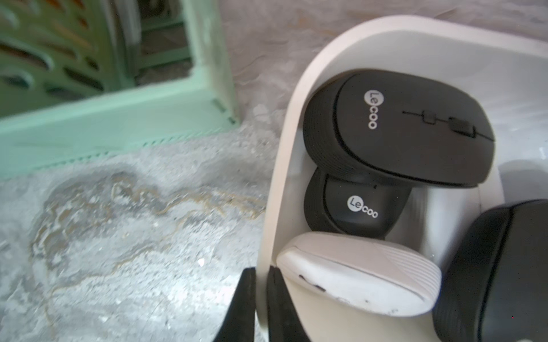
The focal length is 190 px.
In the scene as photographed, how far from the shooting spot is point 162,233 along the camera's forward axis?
0.16 m

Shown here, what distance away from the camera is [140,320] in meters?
0.16

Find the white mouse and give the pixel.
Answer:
[356, 275]

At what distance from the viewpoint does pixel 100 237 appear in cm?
15.6

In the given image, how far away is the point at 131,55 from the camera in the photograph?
0.14 m

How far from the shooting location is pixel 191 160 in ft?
0.50

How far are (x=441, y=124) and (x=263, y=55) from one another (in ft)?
0.39

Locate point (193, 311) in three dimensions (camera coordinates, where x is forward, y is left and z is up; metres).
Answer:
(0.161, 0.058, -0.112)

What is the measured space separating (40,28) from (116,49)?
44 millimetres

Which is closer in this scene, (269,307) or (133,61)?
(269,307)

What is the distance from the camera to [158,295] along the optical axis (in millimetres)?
160

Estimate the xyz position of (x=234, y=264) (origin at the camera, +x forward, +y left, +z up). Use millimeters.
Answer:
(158, 24, -74)

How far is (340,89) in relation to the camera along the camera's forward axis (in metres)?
0.10

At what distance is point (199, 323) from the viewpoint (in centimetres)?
16.1

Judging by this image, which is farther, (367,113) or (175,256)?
(175,256)

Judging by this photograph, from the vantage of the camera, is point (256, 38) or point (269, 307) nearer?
point (269, 307)

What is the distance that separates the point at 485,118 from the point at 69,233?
0.959ft

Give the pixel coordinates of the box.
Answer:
(296, 97)

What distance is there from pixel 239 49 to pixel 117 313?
224mm
